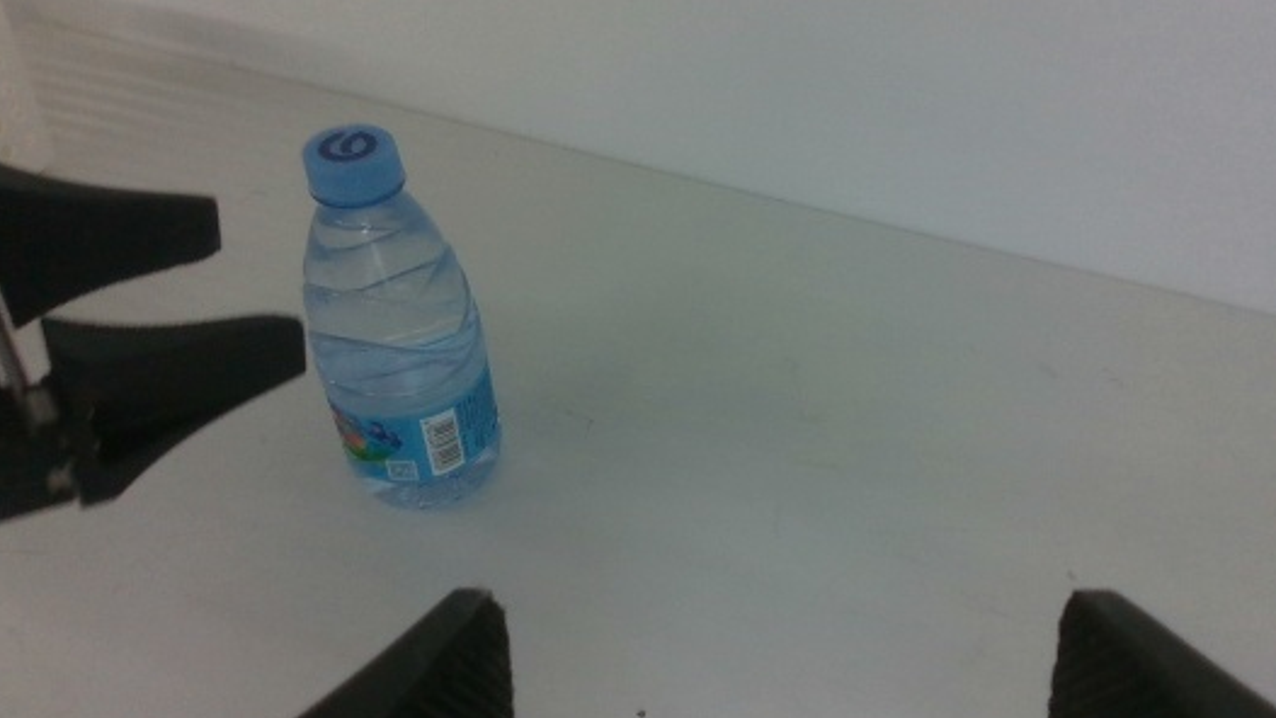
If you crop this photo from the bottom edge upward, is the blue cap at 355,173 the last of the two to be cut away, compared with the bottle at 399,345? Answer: yes
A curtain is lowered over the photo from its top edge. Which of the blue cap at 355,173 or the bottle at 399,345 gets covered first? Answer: the blue cap
